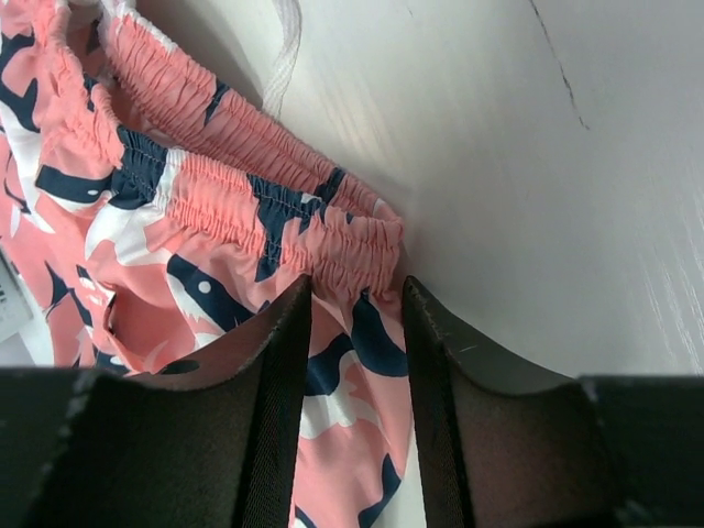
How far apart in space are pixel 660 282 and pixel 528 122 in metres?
0.06

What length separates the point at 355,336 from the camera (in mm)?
157

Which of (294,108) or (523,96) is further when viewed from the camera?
(294,108)

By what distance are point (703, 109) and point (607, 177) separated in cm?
2.4

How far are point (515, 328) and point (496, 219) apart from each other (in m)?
0.04

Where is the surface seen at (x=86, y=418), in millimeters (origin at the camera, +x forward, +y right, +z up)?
(37, -22, -12)

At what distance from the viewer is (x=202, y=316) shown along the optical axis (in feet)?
0.52

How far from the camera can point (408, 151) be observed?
146 mm

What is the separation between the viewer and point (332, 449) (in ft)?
0.56

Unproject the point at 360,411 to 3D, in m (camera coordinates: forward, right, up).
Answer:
(0.168, 0.003, -0.052)

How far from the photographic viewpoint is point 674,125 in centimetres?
10.1

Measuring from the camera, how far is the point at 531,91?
0.388 ft

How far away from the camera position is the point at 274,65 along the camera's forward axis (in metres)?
0.17

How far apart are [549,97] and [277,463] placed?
0.387 feet

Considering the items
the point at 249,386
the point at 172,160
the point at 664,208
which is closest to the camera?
the point at 249,386

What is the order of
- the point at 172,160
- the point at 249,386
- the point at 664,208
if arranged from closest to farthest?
1. the point at 249,386
2. the point at 664,208
3. the point at 172,160

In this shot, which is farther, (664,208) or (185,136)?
(185,136)

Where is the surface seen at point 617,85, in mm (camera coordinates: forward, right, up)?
(106, 67, 48)

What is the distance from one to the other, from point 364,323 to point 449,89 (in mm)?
83

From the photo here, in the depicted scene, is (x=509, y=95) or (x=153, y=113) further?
(x=153, y=113)

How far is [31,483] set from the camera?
33mm

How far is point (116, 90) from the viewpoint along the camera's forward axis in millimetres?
165

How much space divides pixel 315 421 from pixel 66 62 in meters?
0.16
